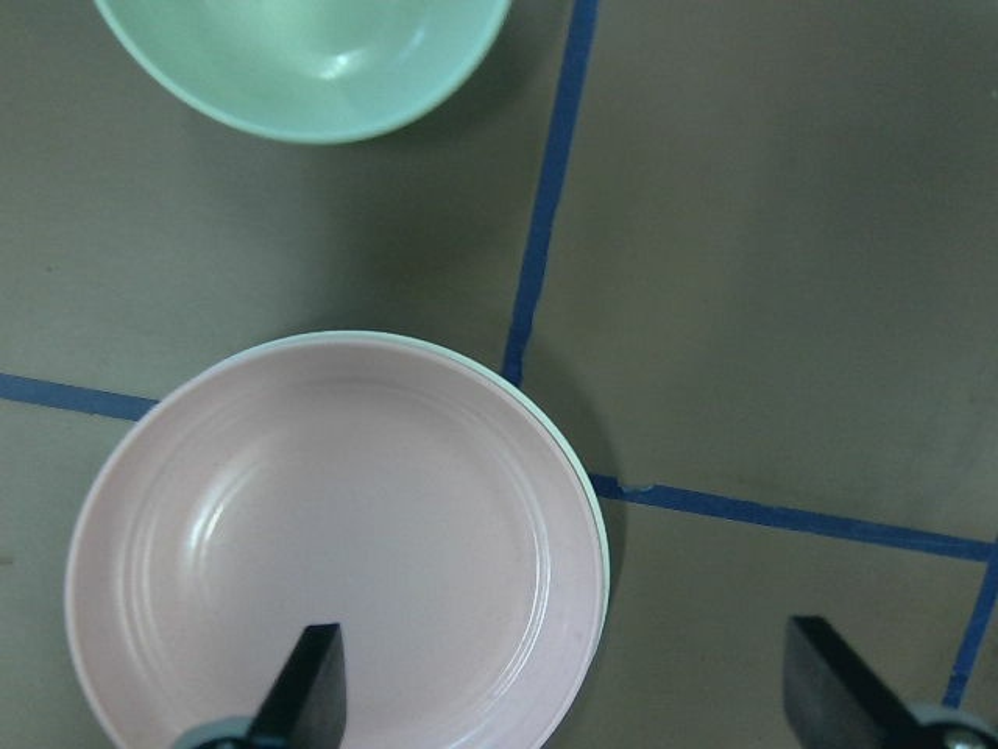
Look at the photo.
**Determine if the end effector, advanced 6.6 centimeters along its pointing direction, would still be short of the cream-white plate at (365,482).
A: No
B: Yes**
B

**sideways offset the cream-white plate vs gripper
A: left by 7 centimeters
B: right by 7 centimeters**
A

